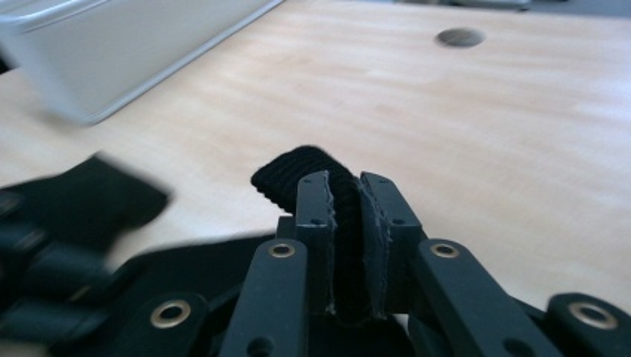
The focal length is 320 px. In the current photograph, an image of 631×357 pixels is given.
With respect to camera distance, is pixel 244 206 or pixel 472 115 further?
pixel 472 115

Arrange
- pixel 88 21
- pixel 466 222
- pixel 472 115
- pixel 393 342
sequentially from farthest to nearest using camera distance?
pixel 88 21 → pixel 472 115 → pixel 466 222 → pixel 393 342

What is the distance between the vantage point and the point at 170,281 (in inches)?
7.13

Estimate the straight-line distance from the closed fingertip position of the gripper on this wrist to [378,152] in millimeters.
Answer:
141

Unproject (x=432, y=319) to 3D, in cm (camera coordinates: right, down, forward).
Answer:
(2.4, 2.9, 6.6)

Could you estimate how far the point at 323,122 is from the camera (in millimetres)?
280

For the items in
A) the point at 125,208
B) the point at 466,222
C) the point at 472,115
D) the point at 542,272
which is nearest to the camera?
the point at 542,272

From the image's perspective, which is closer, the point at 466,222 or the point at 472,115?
the point at 466,222

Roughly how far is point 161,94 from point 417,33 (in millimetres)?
301

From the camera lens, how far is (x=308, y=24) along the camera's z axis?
0.441 m

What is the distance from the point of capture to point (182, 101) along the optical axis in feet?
1.109

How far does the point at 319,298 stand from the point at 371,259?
0.019m

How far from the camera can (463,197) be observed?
207mm

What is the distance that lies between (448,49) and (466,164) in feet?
0.576

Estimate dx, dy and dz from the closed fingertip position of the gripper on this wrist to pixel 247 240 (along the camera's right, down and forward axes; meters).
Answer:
(-0.051, 0.032, 0.089)

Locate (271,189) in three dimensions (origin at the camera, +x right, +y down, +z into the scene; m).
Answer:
(-0.019, 0.005, 0.140)

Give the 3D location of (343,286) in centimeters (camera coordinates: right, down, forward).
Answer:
(0.8, 3.2, 9.5)

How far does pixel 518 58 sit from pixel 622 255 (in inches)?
8.48

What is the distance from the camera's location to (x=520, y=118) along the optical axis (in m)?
0.252

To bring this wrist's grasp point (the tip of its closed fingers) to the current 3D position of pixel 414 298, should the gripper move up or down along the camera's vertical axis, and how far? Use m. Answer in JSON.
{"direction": "down", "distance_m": 0.022}

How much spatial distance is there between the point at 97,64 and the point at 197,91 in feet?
0.309

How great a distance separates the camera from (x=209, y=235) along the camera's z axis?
0.211 meters

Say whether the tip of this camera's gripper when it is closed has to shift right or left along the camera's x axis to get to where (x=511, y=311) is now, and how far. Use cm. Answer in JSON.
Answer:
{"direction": "right", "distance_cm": 2.4}

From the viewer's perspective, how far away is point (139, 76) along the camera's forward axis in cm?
35.4

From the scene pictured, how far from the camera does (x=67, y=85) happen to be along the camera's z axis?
0.982ft

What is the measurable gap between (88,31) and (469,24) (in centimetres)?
40.1

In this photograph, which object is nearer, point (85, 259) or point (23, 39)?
point (85, 259)
